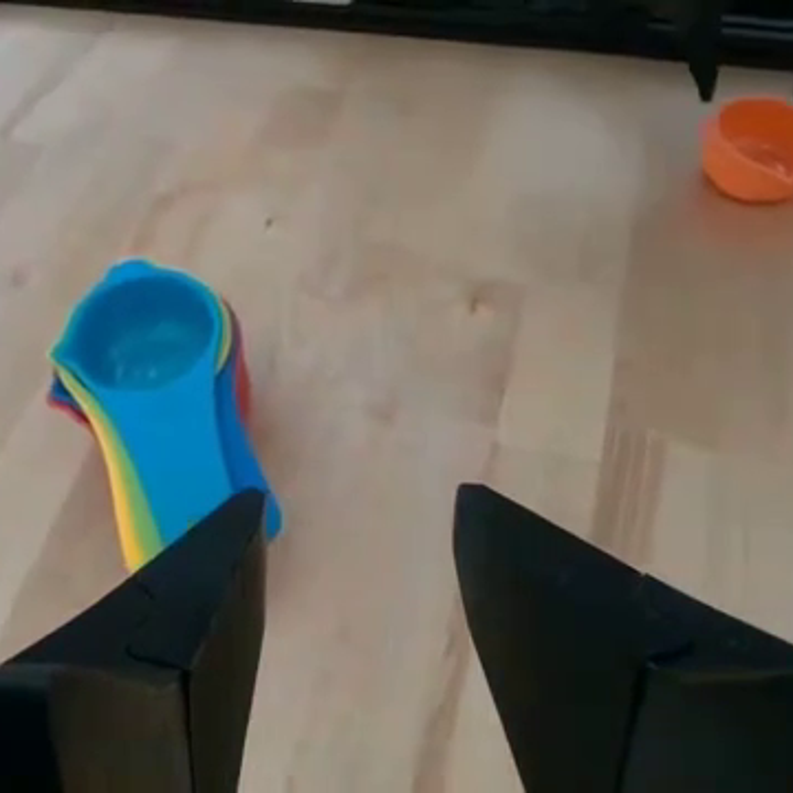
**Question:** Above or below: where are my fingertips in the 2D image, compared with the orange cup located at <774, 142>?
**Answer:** below

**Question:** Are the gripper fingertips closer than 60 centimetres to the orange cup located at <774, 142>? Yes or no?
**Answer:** yes

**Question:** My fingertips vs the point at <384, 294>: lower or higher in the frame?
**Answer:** lower

